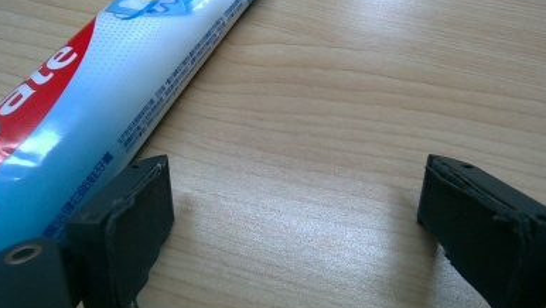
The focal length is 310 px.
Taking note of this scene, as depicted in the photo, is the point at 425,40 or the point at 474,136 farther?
the point at 425,40

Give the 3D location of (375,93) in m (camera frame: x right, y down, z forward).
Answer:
(0.043, -0.025, 0.130)

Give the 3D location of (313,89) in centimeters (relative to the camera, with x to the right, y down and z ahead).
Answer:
(1.7, -2.7, 13.0)

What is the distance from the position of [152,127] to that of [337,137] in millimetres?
69

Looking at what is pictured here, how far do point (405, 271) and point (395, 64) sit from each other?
0.088 meters

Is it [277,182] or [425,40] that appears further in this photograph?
[425,40]

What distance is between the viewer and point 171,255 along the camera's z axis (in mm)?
99

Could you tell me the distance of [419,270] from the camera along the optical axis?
98 millimetres

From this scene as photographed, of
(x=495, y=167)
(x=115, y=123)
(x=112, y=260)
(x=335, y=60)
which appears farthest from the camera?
(x=335, y=60)

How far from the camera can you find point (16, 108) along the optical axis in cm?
8.3

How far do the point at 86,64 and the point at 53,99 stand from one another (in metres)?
0.016

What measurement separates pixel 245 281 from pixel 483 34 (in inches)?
6.05

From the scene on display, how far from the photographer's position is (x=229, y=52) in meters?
0.140

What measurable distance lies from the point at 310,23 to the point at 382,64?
0.040m

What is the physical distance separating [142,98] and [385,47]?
0.108 metres

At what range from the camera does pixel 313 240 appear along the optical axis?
0.102 m

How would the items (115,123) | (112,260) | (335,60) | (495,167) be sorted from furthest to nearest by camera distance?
(335,60), (495,167), (115,123), (112,260)

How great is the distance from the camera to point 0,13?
0.501 ft

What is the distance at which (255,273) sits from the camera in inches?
3.81

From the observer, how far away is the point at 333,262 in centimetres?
9.9

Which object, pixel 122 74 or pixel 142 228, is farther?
pixel 122 74

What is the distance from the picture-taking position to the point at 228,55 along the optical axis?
13.9cm

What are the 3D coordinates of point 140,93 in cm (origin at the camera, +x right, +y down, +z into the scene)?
(-4.4, -2.0, 10.0)
